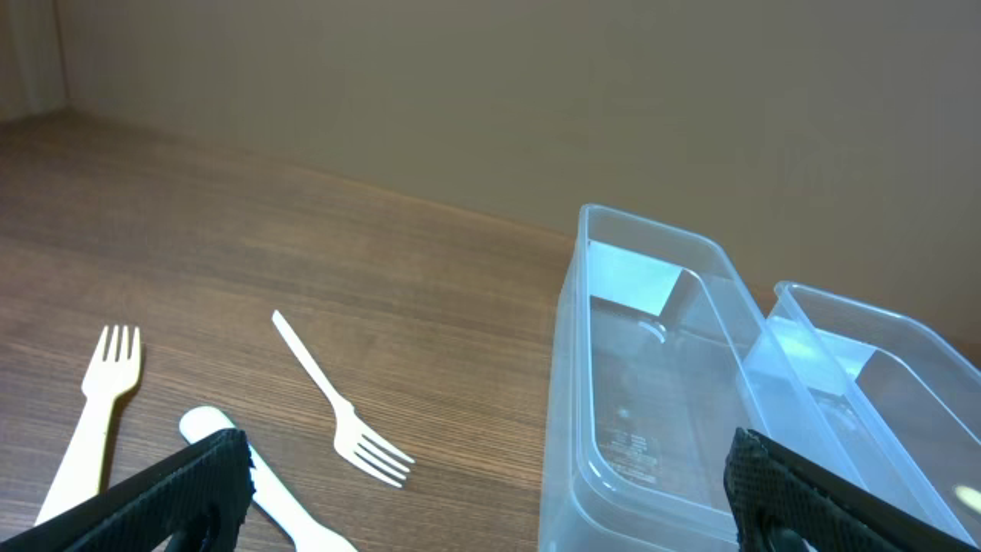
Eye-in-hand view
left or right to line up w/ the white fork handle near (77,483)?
left
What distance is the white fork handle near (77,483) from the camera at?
0.230 meters
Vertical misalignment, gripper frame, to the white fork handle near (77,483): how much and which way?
0.115 meters down
